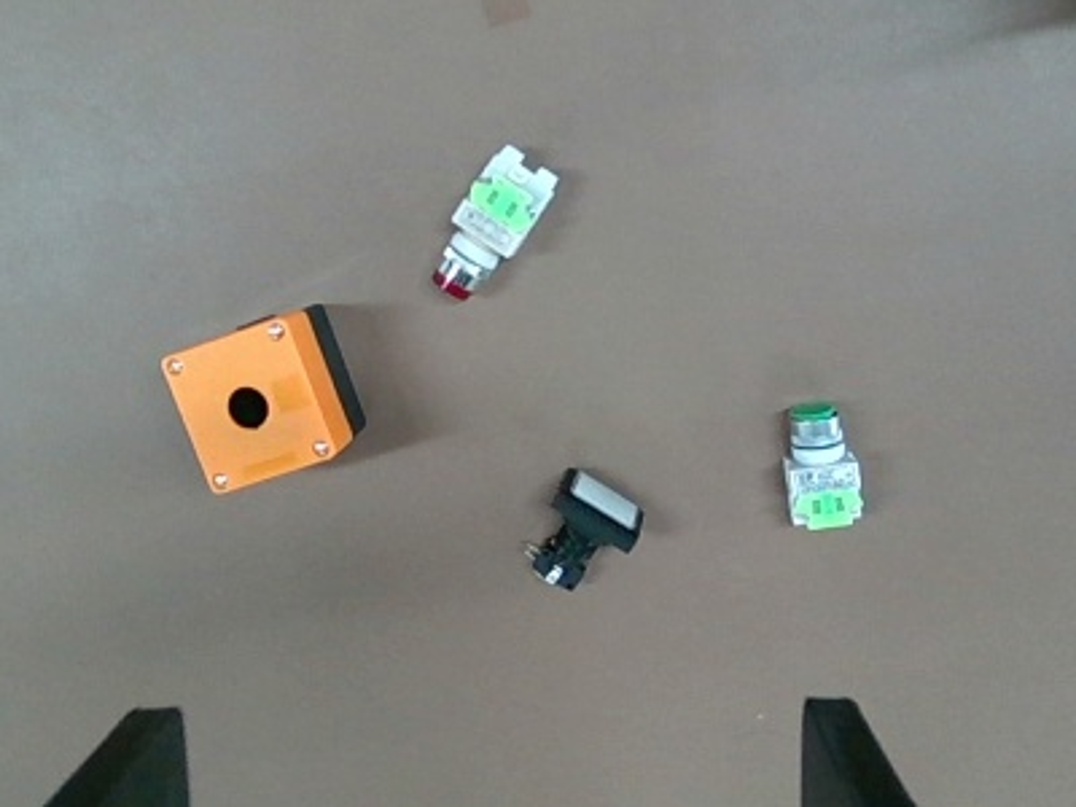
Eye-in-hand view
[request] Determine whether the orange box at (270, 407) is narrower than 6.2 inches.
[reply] Yes
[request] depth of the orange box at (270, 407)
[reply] 53.4 centimeters
